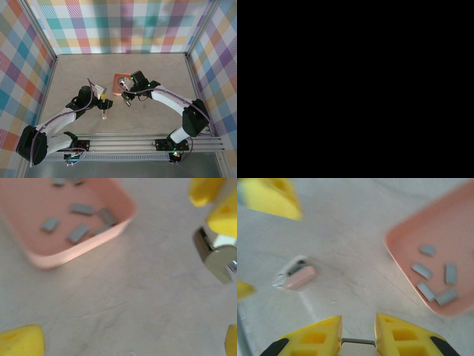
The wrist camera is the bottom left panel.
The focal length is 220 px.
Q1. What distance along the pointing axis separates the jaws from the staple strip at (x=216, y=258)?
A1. around 7.4 cm

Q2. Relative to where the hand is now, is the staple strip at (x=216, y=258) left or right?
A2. right

